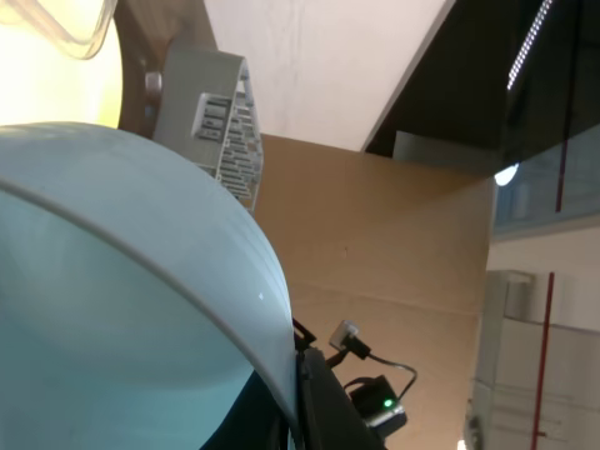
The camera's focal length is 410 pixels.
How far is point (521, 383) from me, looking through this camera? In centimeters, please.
290.0 centimeters

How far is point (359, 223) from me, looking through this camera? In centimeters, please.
116.9 centimeters

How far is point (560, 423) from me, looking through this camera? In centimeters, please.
274.9 centimeters

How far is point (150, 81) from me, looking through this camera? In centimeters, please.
48.1 centimeters

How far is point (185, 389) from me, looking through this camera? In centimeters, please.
14.5 centimeters

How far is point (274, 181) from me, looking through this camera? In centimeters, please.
118.1 centimeters

